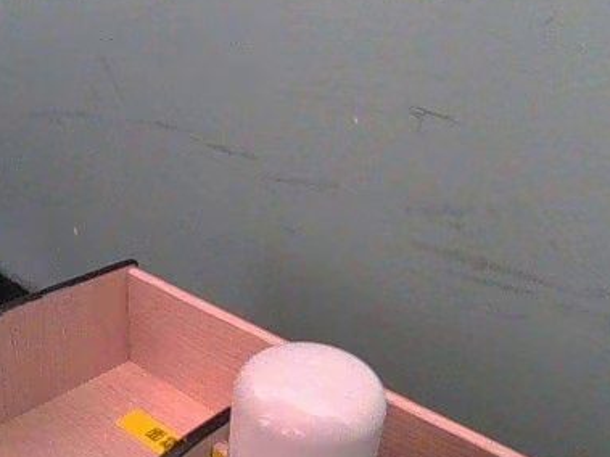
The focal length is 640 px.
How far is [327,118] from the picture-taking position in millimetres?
319

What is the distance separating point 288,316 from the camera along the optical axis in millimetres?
370

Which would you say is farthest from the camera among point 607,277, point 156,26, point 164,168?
point 164,168

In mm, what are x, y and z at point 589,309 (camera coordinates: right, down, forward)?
(118, 34, 265)

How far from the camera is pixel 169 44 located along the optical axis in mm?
373

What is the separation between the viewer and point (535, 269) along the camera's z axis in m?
0.27

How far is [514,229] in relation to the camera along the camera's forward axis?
27.6 cm

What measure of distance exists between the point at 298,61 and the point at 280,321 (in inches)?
5.81

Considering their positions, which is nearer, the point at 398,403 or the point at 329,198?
the point at 398,403

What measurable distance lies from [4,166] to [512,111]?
0.43 m

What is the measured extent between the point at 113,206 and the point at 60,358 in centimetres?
18.0

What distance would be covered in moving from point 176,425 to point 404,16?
20.7 centimetres

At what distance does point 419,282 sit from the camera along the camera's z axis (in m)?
0.31

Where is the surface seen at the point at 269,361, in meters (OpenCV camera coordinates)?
(-0.008, 0.031, 0.147)

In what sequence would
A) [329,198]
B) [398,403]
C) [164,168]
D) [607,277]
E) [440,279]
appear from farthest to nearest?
[164,168], [329,198], [440,279], [607,277], [398,403]

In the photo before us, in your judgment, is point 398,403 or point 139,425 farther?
point 139,425

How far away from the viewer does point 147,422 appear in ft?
0.93

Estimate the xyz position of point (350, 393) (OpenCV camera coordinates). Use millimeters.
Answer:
(10, 37, 138)

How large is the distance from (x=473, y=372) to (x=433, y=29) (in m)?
0.16

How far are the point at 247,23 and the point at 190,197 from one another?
113mm

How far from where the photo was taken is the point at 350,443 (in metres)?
0.13

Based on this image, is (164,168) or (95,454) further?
(164,168)

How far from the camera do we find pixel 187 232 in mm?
407
